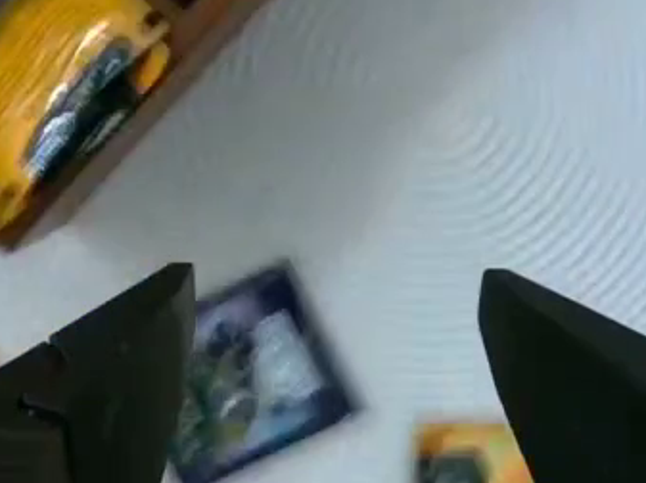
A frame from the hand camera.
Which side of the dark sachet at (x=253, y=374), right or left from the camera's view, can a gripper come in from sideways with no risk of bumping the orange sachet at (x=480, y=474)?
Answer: Left.
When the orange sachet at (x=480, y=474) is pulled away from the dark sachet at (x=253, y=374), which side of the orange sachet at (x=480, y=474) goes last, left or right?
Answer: Left.
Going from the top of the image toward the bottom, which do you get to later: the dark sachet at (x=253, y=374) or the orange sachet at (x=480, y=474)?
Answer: The orange sachet.
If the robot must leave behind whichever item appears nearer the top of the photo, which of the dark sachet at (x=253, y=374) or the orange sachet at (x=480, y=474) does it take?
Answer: The orange sachet.
